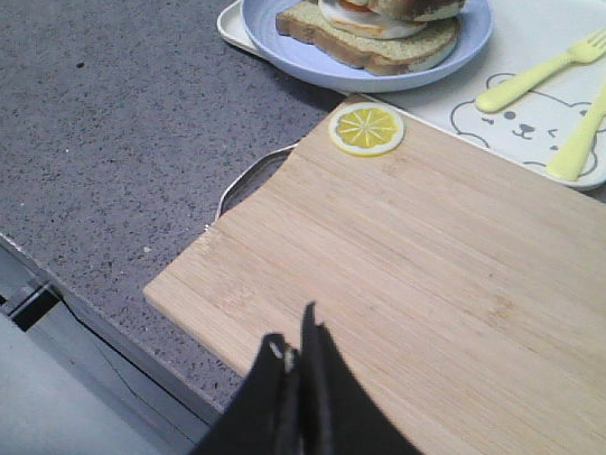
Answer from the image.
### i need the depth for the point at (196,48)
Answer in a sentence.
I'd estimate 53.2 cm.

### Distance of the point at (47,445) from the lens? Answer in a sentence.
The point at (47,445) sits about 120.1 cm away.

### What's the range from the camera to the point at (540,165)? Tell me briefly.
42.3 cm.

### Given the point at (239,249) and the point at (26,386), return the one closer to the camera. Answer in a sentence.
The point at (239,249) is nearer the lens.

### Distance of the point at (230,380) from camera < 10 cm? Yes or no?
No

